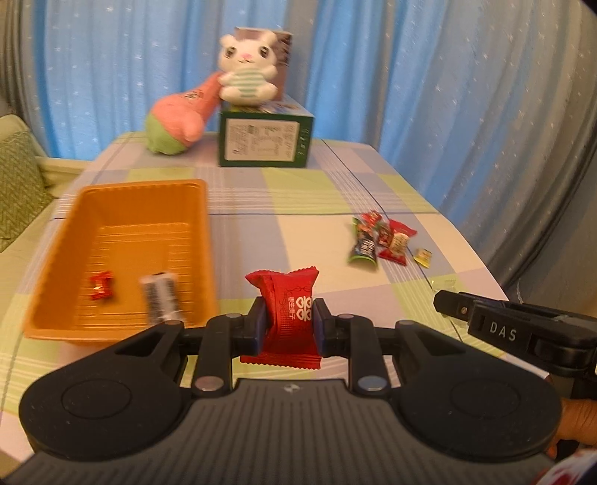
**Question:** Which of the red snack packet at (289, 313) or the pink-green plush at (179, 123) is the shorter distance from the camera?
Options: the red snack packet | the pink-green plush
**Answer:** the red snack packet

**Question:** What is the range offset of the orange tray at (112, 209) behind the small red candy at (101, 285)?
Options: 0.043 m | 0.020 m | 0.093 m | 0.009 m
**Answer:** 0.093 m

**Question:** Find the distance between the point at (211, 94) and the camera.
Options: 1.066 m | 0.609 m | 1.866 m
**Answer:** 0.609 m

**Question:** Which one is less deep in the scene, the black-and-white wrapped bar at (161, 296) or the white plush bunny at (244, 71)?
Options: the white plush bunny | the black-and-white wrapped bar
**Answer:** the black-and-white wrapped bar

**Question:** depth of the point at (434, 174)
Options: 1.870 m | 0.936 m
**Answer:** 0.936 m

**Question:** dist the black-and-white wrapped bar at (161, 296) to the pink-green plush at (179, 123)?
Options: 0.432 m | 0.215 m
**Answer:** 0.432 m

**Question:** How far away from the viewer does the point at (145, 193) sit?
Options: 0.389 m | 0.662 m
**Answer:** 0.389 m

